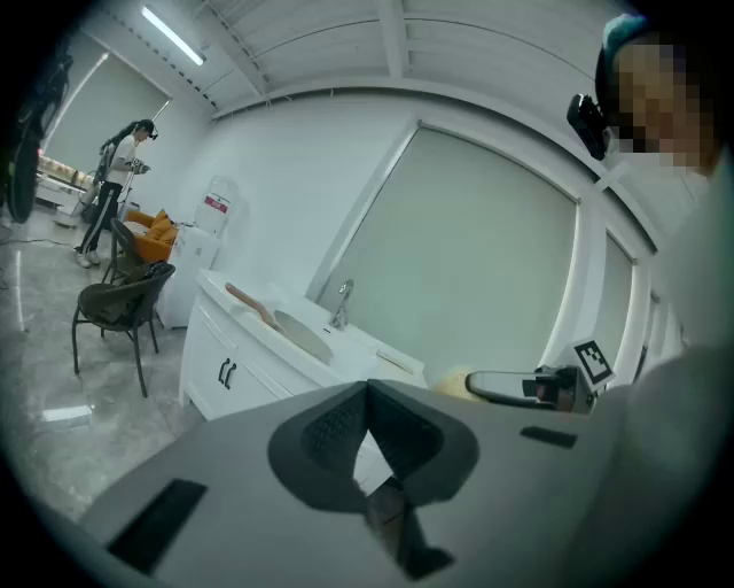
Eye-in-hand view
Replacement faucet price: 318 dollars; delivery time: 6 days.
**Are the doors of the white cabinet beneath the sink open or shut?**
The cabinet doors are shut.

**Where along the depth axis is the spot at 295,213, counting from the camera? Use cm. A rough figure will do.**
107 cm.

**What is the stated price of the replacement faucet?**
318 dollars.

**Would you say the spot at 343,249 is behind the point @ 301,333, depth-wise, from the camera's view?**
Yes.

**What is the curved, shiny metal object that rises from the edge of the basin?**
It is a faucet.

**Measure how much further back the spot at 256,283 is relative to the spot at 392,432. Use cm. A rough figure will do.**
79 cm.

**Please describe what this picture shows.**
The picture is a fisheye view, past a grey gripper, of a white-walled room with a sink cabinet, covered windows, dark chairs, a person standing in the background and another person close by at the right whose face is pixelated.

